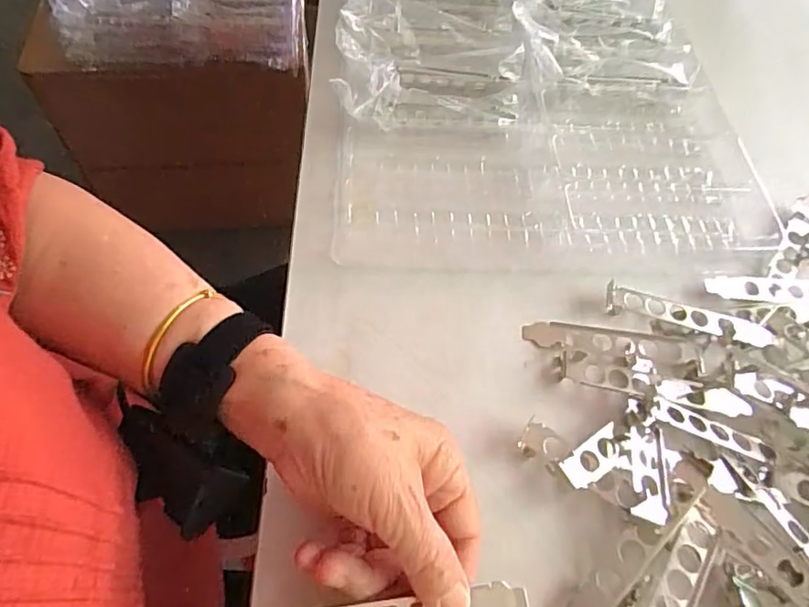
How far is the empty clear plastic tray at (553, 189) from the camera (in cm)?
45.3
